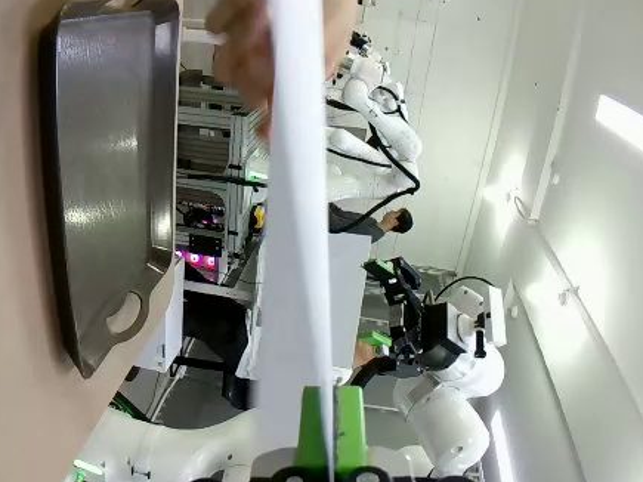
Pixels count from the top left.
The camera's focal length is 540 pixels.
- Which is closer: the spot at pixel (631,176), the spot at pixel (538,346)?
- the spot at pixel (631,176)
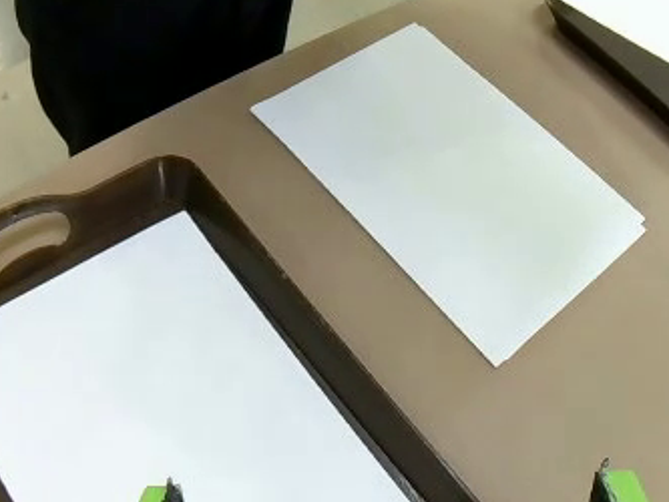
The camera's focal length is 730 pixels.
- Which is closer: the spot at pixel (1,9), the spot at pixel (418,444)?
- the spot at pixel (418,444)
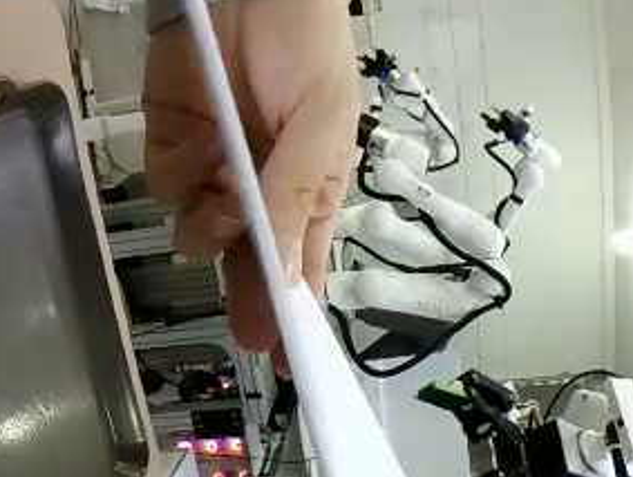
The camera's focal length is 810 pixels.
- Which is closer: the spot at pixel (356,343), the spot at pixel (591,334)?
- the spot at pixel (356,343)
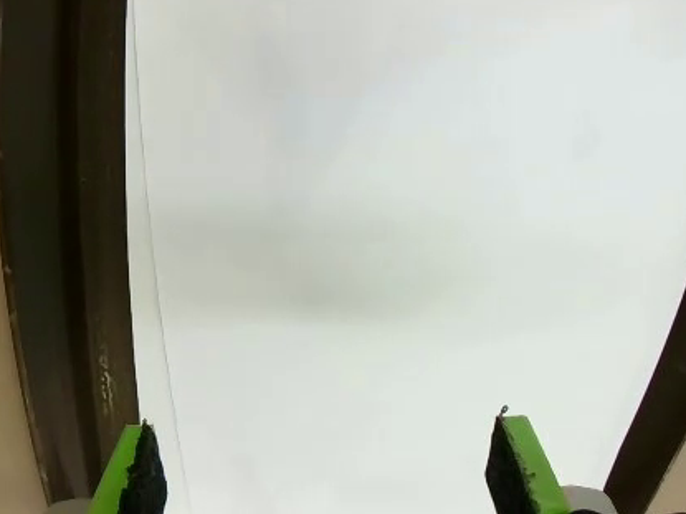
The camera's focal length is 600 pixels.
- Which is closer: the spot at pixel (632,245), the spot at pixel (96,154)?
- the spot at pixel (96,154)
